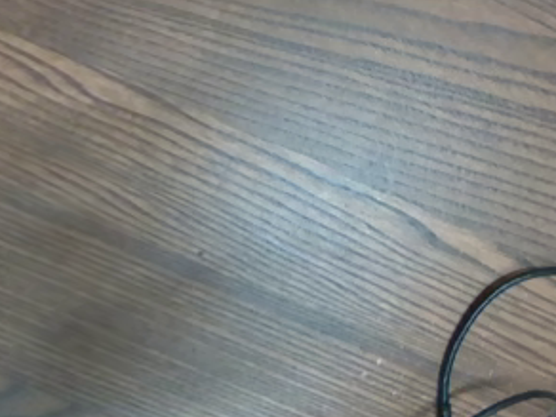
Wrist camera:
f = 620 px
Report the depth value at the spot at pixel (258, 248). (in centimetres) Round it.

33 centimetres.

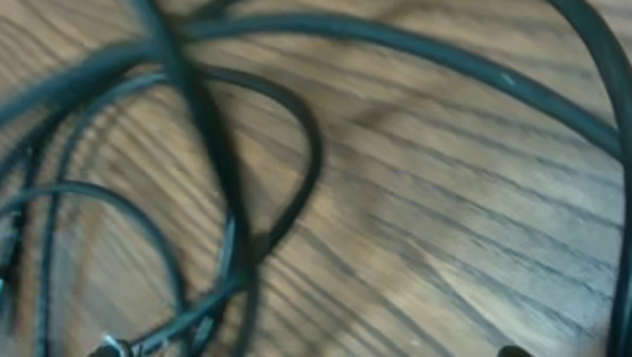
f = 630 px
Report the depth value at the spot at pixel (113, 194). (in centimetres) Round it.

21 centimetres.

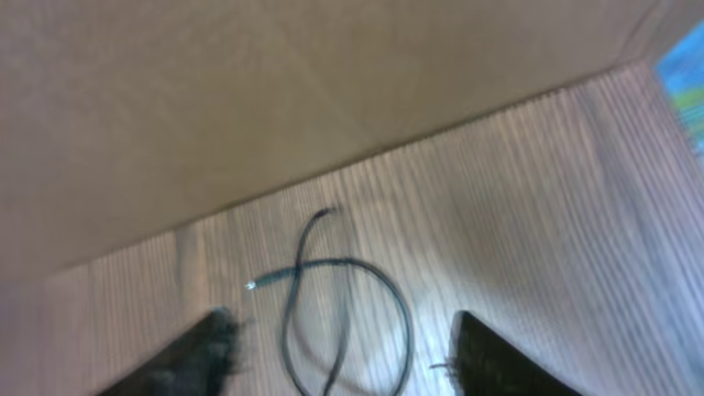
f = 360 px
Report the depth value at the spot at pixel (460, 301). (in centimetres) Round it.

26 centimetres.

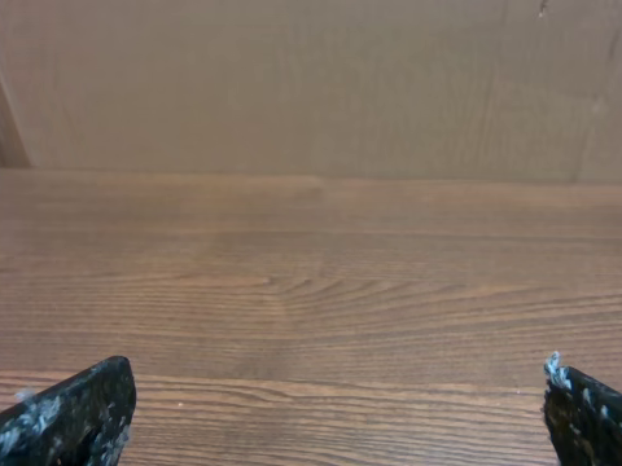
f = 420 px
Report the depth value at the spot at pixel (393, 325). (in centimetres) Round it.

35 centimetres.

